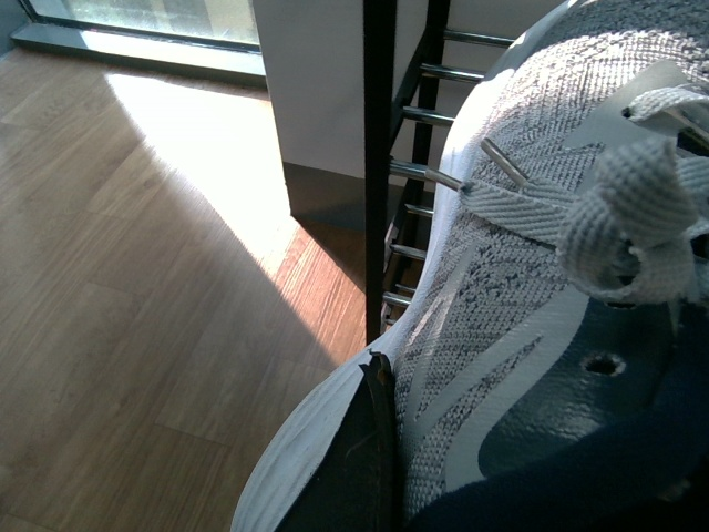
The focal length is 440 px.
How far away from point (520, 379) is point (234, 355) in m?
0.594

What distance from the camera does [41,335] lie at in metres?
0.653

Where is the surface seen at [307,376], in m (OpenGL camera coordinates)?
(-0.063, -0.142, -0.603)

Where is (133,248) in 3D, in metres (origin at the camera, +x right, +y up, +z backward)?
(-0.377, 0.040, -0.752)

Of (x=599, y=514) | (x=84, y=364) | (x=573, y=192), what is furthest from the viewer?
(x=84, y=364)

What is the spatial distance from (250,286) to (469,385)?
0.648 m

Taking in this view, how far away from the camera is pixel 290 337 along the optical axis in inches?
25.12

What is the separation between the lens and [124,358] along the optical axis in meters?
0.625

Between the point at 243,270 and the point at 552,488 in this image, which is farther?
the point at 243,270

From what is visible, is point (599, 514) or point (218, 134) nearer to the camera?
point (599, 514)

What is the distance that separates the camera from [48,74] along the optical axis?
1127mm

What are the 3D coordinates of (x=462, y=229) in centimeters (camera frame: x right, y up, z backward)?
(2.4, 0.9, -10.0)

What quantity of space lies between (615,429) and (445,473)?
0.082 feet

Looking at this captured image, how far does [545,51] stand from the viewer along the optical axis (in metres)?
0.124

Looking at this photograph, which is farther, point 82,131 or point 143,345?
point 82,131

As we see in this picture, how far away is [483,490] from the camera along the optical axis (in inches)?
2.37

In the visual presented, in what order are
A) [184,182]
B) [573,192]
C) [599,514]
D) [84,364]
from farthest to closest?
1. [184,182]
2. [84,364]
3. [573,192]
4. [599,514]

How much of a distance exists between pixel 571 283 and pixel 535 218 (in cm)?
1.8

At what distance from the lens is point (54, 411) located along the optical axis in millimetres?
583

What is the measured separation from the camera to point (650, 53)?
0.106 meters

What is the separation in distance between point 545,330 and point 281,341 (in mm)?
584

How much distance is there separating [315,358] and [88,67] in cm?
106.3

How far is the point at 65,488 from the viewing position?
53.0cm
